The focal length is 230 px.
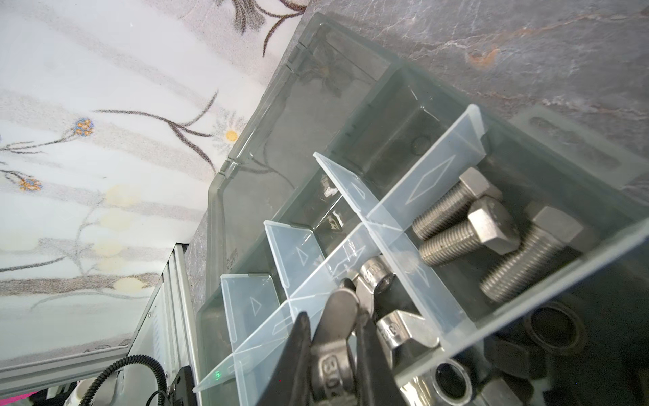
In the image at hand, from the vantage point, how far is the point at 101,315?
0.453 meters

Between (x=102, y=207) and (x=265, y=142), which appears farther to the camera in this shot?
(x=102, y=207)

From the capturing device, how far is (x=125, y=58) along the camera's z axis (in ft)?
0.971

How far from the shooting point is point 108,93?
303 millimetres

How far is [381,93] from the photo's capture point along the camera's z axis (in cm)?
15.8

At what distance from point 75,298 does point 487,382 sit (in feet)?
2.036

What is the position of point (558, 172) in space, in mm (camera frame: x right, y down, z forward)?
(88, -8, 89)

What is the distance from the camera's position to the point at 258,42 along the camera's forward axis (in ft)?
1.196

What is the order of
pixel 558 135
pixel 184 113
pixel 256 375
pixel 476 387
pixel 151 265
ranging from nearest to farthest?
pixel 558 135, pixel 476 387, pixel 256 375, pixel 184 113, pixel 151 265

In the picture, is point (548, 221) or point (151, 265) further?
point (151, 265)

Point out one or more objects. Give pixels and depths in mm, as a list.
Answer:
- silver wing-shaped nut (333, 363): 66 mm

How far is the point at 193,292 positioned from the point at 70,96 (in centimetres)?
29.7

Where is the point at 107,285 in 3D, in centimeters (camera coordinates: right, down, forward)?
(-42.4, 16.0, 43.0)

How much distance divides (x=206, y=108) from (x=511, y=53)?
0.395m

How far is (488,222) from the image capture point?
10.7 centimetres

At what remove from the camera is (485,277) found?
0.122m

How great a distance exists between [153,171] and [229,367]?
0.326m

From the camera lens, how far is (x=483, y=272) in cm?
12.8
